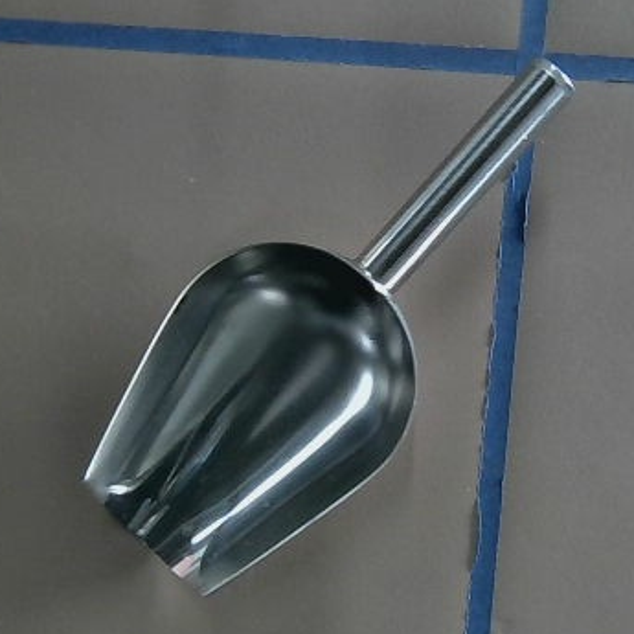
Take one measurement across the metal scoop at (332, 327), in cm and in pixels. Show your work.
Real size ≈ 24.1 cm
Edges: (129, 532), (568, 92)
Size in the image = √((568 − 129)² + (532 − 92)²) = 622 px
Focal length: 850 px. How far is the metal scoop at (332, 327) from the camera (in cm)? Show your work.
Distance = focal length × real size ÷ size in the image = 850 × 24.1 ÷ 622 = 32.9 cm
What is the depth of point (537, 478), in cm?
35.9
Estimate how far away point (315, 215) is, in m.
0.360
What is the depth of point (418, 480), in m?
0.361
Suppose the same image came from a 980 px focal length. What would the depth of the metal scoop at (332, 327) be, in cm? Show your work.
Distance = focal length × real size ÷ size in the image = 980 × 24.1 ÷ 622 = 38.0 cm
